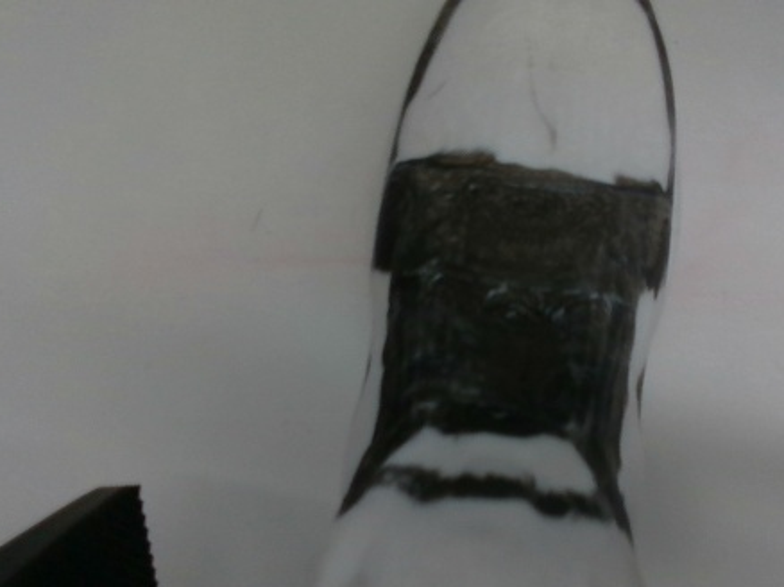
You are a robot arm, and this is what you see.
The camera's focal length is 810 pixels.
what's the in-plane offset to the shoe near (511, 306) from the tool tip's line
No need to be exact.
Answer: right 0 cm, up 3 cm
